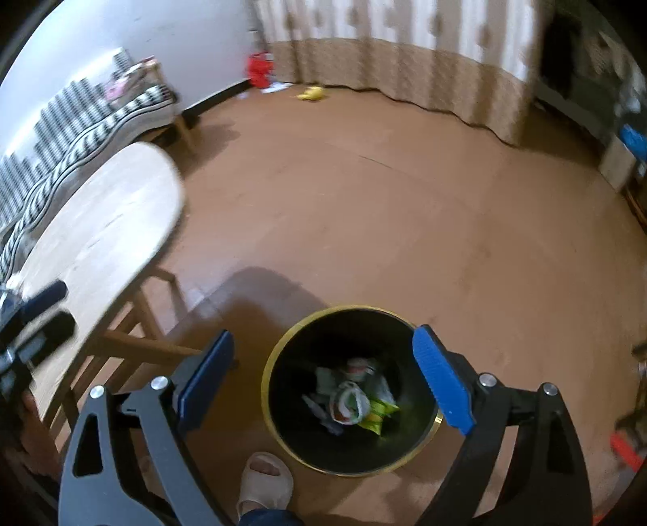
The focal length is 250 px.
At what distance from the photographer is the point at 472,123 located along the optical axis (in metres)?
1.084

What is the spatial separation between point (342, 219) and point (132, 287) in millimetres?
670

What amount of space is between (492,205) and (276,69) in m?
1.973

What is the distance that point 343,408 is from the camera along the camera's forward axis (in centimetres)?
42.9

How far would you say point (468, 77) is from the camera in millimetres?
879

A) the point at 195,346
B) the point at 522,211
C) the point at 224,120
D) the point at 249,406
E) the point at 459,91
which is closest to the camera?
the point at 249,406

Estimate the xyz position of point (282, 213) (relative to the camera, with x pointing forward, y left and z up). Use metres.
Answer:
(0.840, 0.145, 0.180)

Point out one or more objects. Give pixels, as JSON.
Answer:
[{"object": "striped sofa", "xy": [81, 121]}, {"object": "light wooden table", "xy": [101, 227]}]

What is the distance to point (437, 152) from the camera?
0.961 m

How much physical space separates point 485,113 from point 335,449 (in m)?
1.627

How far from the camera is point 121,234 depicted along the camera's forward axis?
0.746ft

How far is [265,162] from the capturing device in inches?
40.61

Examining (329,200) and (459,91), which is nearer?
(329,200)

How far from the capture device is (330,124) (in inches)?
45.96

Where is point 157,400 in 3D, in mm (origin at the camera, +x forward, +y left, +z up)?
(59, 56, -45)

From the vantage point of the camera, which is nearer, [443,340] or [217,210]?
[443,340]

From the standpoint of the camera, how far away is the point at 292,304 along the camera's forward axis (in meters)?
0.654

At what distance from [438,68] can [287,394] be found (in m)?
1.603
